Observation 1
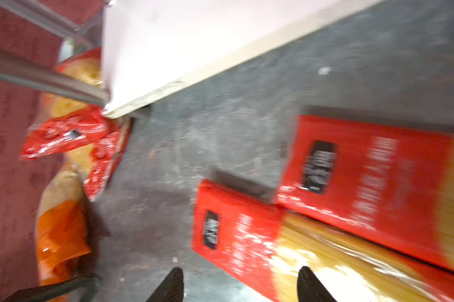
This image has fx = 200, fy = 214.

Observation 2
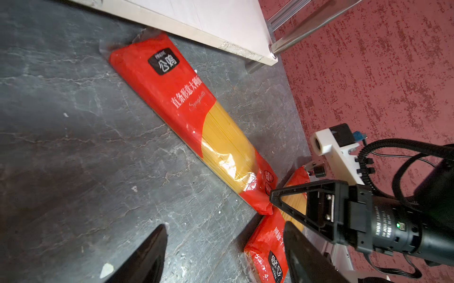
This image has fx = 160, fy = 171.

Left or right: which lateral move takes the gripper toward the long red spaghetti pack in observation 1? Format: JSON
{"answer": "right"}
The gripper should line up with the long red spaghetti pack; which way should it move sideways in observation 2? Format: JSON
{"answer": "left"}
